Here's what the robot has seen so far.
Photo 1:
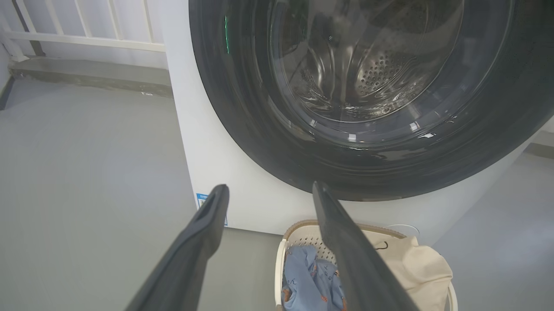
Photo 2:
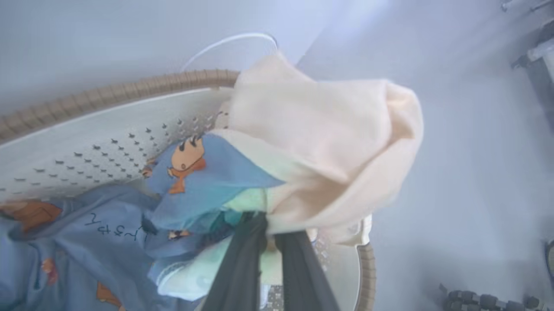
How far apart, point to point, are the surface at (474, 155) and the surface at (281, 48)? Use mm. 564 millimeters
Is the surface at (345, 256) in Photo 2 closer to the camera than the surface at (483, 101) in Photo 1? yep
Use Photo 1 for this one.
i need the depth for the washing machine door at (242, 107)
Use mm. 312 millimeters
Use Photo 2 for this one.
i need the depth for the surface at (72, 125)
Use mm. 121 millimeters
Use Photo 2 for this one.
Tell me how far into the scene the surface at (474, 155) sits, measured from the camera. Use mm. 504 millimeters
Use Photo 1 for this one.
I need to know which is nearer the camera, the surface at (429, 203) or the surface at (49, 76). the surface at (429, 203)
